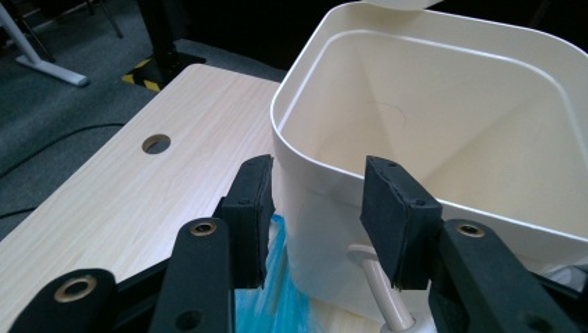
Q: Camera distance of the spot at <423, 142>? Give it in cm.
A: 29.0 centimetres
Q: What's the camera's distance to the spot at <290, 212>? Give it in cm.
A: 18.3 centimetres
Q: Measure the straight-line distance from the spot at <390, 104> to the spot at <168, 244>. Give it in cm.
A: 34.1 centimetres
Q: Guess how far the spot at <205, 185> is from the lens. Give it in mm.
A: 483 millimetres
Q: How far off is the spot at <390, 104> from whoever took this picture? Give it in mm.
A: 279 millimetres
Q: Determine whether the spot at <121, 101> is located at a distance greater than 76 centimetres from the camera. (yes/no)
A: Yes
